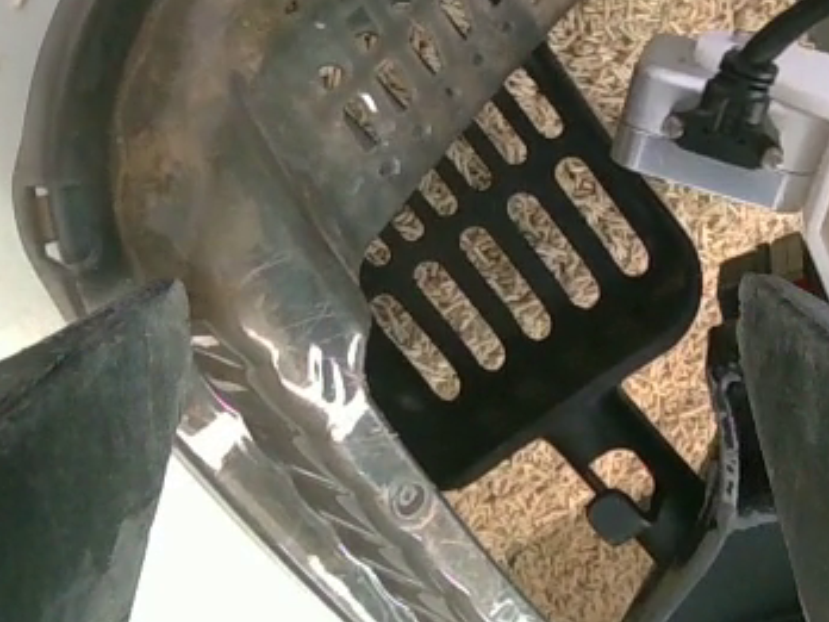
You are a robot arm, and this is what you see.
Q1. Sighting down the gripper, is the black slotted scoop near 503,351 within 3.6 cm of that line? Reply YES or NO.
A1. NO

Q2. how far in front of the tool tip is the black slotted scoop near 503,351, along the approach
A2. 3.6 cm.

